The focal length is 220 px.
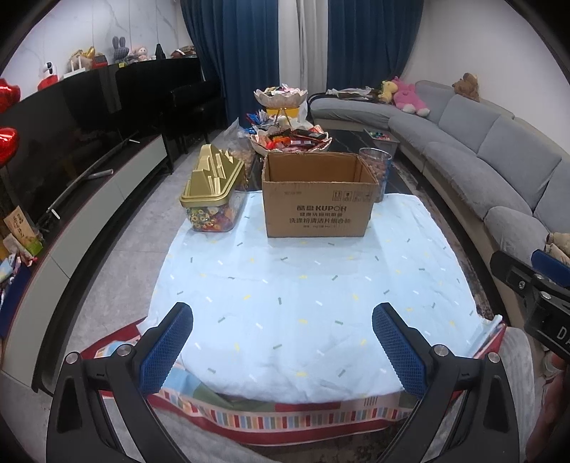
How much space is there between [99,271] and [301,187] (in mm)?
1280

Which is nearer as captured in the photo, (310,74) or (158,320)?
(158,320)

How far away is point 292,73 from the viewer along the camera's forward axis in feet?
6.646

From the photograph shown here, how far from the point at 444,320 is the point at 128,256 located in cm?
141.6

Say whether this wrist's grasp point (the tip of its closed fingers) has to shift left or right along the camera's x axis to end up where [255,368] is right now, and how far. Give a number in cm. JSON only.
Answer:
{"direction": "left", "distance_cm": 4.3}

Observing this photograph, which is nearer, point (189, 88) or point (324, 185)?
point (324, 185)

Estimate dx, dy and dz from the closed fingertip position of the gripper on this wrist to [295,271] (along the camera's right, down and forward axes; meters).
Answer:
(0.027, 0.025, 0.311)

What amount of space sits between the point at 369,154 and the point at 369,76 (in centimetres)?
244.7

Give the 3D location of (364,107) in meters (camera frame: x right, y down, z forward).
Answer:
(0.790, -1.289, 1.702)

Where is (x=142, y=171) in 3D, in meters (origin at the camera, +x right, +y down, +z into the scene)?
(-1.020, -0.512, 1.304)

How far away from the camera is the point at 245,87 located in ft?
7.062

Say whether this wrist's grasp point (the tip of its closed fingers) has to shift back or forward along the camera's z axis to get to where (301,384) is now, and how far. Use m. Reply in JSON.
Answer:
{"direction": "forward", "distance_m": 0.153}

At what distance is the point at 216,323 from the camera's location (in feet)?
1.190

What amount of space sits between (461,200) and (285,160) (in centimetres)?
103.9

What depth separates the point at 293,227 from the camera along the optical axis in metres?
0.485

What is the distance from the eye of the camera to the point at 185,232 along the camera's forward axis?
0.533m

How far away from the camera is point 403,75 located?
1.930 m

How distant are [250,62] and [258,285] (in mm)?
2691

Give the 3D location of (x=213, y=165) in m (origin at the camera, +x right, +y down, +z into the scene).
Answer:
(-0.162, -0.180, 0.477)

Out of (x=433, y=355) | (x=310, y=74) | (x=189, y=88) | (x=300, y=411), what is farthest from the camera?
(x=310, y=74)

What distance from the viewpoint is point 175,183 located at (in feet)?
5.213

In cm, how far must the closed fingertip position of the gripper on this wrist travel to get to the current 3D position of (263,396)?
24.9

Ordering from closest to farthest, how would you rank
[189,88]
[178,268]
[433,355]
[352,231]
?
[433,355] → [178,268] → [352,231] → [189,88]

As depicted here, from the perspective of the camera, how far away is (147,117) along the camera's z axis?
1380 mm

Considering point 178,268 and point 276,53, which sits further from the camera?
point 276,53

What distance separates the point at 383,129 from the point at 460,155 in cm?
100.2

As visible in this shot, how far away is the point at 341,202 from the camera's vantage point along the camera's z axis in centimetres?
43.0
